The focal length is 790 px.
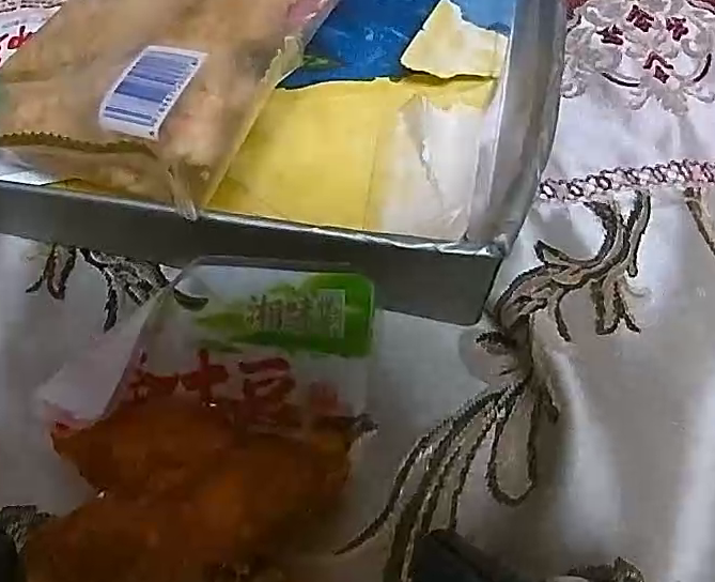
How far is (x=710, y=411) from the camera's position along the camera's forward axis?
0.17 meters

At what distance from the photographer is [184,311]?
169 millimetres

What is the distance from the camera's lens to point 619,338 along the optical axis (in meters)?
0.18

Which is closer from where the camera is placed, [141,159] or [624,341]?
[141,159]

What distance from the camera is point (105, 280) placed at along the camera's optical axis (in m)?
0.19

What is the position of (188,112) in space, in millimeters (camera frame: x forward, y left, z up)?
(157, 33, 36)

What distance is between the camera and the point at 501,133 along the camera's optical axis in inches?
8.04

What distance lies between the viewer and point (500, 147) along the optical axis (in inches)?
7.86

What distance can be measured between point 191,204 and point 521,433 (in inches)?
3.41

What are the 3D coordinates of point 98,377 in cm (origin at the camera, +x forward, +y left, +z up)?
(16.2, 5.4, -1.8)

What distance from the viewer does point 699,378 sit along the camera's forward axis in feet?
0.59

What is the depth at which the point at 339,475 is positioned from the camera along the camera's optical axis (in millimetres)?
169

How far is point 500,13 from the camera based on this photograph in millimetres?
221

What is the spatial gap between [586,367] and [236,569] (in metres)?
0.09

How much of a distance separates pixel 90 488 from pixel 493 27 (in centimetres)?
16.4

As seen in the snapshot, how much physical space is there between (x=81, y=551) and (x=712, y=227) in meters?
0.18

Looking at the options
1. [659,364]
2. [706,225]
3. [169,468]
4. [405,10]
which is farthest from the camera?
[405,10]

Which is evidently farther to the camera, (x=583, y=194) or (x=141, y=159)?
(x=583, y=194)

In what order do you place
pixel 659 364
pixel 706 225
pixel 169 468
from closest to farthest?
1. pixel 169 468
2. pixel 659 364
3. pixel 706 225

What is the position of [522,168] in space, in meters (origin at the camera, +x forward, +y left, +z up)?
(0.174, -0.037, 0.027)

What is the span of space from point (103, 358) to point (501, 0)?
0.496 ft

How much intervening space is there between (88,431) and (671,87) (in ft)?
0.64

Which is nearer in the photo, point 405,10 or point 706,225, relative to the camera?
point 706,225
